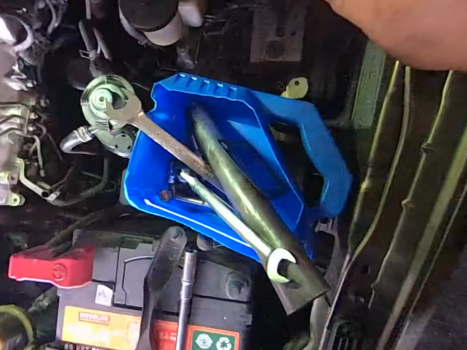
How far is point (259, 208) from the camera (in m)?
0.25
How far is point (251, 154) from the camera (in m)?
0.25
